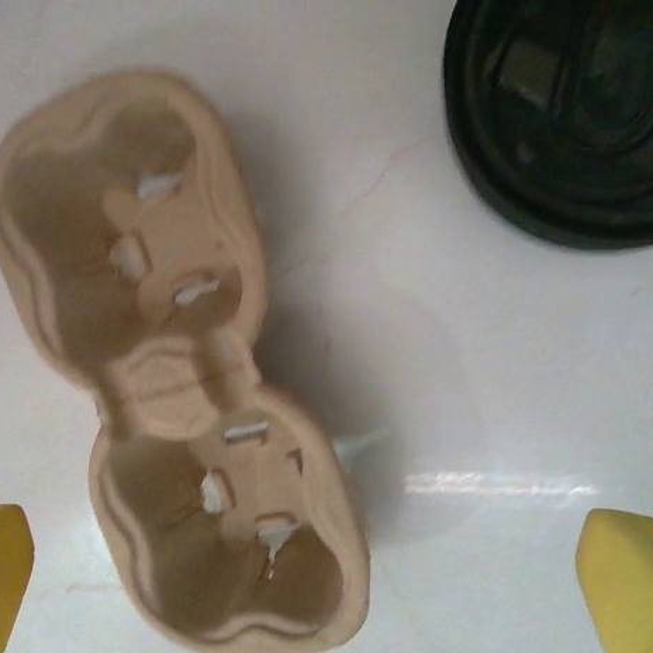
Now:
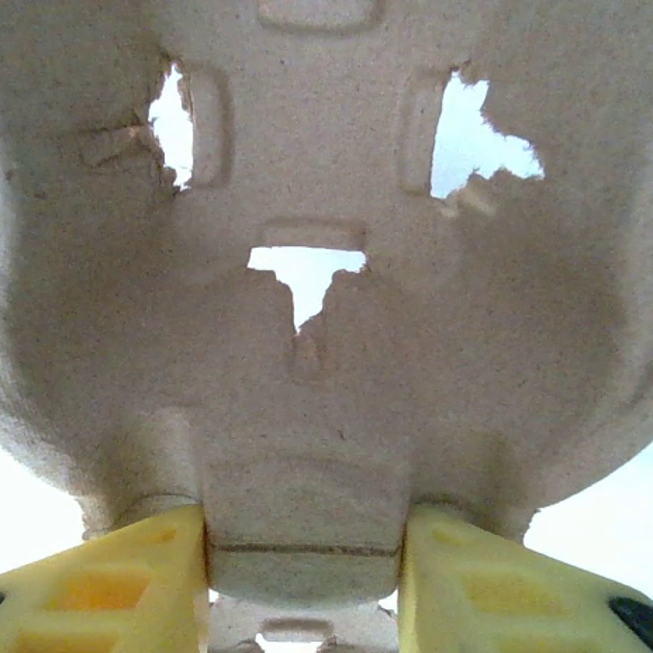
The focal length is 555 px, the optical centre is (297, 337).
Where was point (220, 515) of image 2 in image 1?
moved
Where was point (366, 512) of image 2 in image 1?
moved
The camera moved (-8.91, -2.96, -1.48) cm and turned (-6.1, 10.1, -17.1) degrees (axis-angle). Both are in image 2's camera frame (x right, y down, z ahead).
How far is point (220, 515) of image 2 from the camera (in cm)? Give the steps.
Same point in image 1: it moved, so can't triangulate
Depth by eye ≈ 8.1 cm
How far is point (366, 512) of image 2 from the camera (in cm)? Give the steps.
Same point in image 1: it moved, so can't triangulate
Depth by eye ≈ 7.9 cm
